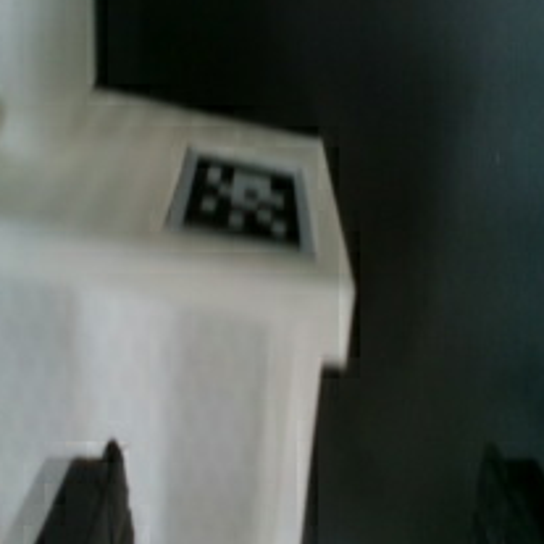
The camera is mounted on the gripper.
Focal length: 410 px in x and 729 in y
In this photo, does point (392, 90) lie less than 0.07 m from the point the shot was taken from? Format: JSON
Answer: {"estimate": false}
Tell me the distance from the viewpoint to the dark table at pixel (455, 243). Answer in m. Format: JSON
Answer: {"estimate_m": 0.112}
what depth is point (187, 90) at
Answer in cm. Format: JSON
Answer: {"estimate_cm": 10.2}
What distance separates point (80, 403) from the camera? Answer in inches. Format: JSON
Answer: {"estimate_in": 4.7}
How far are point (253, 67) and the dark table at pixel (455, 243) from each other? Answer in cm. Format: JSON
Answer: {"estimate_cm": 6.0}
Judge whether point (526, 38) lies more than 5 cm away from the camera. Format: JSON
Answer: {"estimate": true}
